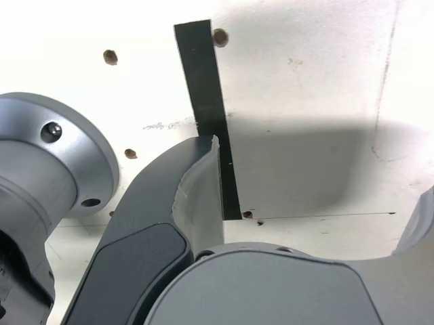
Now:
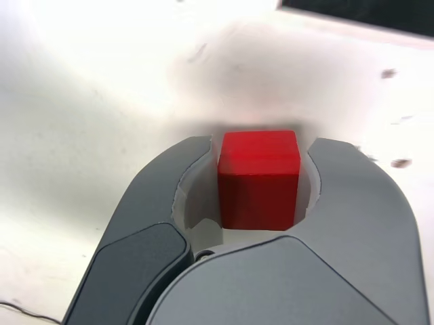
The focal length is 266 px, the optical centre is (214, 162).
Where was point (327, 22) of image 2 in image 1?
out of view
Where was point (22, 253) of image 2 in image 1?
out of view
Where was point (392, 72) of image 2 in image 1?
out of view
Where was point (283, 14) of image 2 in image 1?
out of view
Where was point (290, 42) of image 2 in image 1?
out of view
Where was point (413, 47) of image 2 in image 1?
out of view
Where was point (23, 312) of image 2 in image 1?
out of view
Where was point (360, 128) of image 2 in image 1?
out of view
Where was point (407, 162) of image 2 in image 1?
out of view
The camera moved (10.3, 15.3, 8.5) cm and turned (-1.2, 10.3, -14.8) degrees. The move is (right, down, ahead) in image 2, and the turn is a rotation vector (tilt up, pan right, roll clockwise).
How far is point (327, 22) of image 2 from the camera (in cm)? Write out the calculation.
Match in image 1: out of view, so can't triangulate
Depth by eye: about 14.3 cm
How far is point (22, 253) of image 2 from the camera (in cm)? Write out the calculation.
Match in image 1: out of view, so can't triangulate
Depth by eye: about 29.5 cm
